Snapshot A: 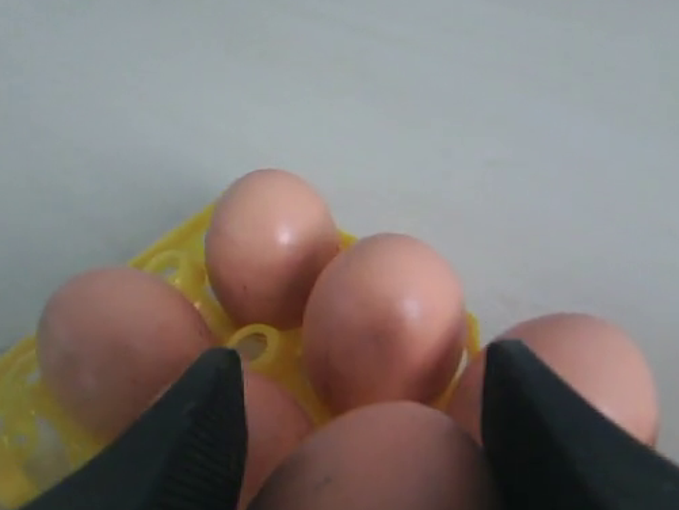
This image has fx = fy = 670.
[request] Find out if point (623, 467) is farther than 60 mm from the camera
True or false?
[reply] true
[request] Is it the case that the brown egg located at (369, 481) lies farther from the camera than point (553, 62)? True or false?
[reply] false
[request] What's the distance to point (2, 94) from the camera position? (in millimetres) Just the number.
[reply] 412
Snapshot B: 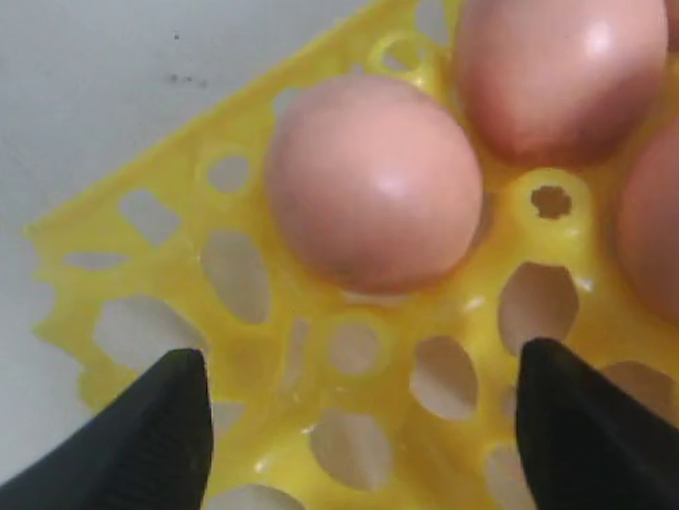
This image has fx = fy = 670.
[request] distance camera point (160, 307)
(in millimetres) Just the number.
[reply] 188
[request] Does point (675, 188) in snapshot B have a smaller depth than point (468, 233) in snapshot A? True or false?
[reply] true
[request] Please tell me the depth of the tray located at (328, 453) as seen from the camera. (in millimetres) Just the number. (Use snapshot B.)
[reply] 163
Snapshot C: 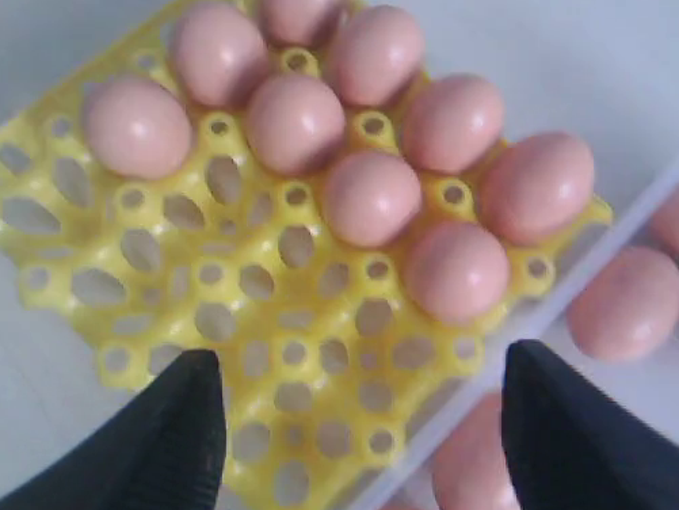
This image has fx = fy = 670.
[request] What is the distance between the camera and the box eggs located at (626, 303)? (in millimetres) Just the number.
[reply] 278
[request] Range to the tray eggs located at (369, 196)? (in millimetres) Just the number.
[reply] 261
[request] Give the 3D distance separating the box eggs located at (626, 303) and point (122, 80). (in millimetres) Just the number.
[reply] 225
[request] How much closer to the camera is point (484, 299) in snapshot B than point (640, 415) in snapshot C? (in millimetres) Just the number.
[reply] 181
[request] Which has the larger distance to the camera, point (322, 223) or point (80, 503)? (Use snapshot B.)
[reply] point (322, 223)
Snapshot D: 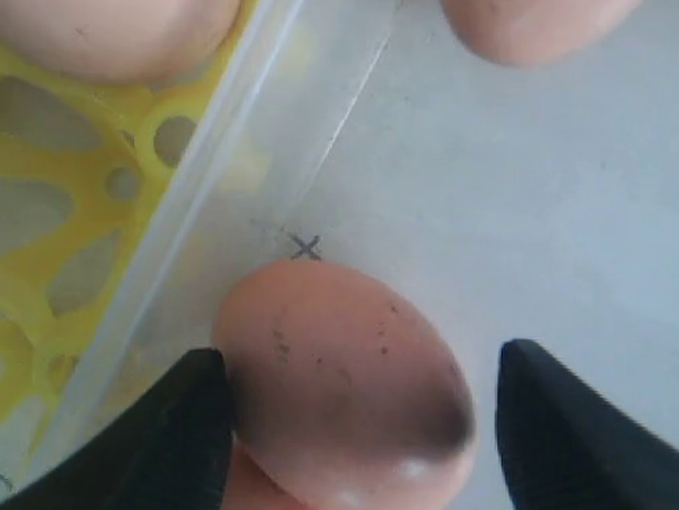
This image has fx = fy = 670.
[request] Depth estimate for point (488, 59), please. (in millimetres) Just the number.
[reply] 121
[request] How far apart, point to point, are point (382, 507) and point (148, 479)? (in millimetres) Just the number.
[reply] 45
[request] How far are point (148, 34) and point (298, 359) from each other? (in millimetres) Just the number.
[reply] 60
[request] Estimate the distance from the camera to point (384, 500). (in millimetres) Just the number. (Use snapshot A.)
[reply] 90
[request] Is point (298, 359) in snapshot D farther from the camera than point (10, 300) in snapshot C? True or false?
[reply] false
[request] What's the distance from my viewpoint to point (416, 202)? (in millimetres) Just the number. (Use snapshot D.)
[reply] 158
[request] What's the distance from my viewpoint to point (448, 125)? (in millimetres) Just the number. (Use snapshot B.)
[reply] 126
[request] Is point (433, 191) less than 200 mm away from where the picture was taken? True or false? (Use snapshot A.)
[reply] false
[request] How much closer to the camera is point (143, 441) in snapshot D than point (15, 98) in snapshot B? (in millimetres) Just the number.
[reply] 135
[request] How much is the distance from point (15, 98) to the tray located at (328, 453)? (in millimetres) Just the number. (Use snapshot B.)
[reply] 156
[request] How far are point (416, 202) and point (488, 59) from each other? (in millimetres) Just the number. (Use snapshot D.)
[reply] 45
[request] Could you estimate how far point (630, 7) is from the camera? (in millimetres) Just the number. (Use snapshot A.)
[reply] 332
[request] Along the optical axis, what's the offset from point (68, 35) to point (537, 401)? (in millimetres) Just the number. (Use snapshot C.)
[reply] -247
